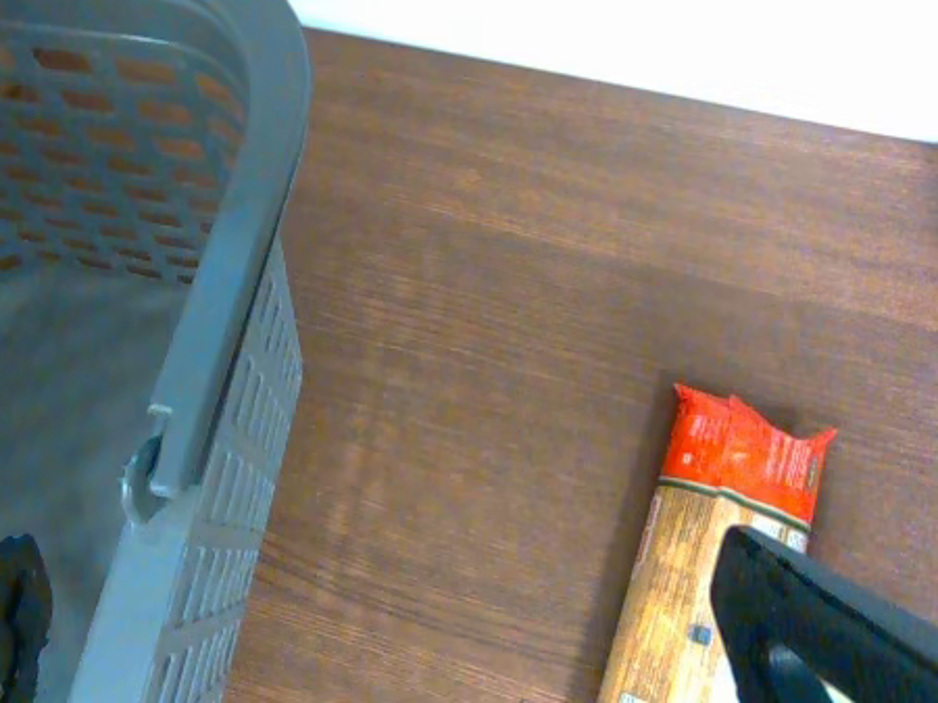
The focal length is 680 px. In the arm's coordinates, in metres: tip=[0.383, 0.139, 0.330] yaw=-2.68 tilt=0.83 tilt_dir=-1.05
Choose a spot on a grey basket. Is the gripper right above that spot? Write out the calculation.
Grey basket: pixel (1, 115)
Spot straight below the gripper: (424, 589)
Offset right in the image ≈ -0.191 m
Offset up in the image ≈ 0.204 m
Image right, in the arm's axes = (cos(yaw), sin(yaw)) = (cos(-2.68), sin(-2.68)) = (-0.895, -0.445)
Image up, in the arm's axes = (-sin(yaw), cos(yaw)) = (0.445, -0.895)
Move = offset right × image right + offset up × image up = -0.191 × (-0.895, -0.445) + 0.204 × (0.445, -0.895) = (0.262, -0.098) m
Goal = tip + move = (0.383, 0.139) + (0.262, -0.098) = (0.645, 0.041) m
Distance to move = √(0.262² + (-0.098)²) = 0.280 m
Lined up (within 0.02 m)? 0.280 ≥ 0.02, so no
